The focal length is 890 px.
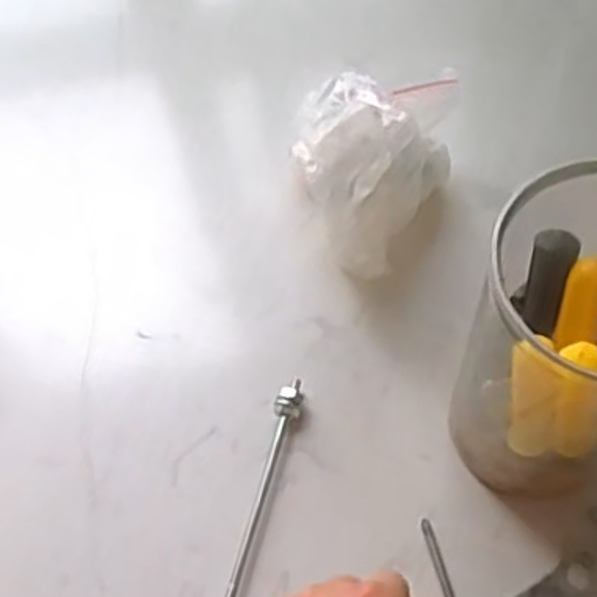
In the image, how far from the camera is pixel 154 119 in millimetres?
1310

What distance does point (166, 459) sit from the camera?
459mm

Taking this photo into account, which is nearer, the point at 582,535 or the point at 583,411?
the point at 583,411

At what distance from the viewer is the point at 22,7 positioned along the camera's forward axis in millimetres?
1178

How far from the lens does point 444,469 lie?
0.448 metres

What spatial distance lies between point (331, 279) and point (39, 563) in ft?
0.690

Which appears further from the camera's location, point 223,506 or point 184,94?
point 184,94

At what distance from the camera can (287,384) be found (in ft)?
1.522

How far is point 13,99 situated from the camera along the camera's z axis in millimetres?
1224

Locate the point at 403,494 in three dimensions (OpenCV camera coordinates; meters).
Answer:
(0.053, 0.098, 0.443)

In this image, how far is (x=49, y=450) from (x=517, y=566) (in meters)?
0.245

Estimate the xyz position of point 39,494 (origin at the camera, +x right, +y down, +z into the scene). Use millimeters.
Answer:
(-131, 99, 456)

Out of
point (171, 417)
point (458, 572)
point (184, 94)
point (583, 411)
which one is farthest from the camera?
point (184, 94)

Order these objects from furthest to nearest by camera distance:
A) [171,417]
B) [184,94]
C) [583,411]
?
[184,94]
[171,417]
[583,411]

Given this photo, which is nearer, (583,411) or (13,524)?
(583,411)

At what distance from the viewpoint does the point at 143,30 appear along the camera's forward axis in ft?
4.056

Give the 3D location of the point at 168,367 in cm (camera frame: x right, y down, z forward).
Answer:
(-7.0, 3.7, 48.4)

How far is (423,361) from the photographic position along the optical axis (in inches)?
18.66

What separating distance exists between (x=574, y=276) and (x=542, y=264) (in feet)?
0.055

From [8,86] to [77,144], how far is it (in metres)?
0.121

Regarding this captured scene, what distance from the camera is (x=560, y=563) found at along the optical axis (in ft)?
1.386

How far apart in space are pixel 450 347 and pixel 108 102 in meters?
0.916

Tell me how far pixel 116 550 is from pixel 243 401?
0.097 meters
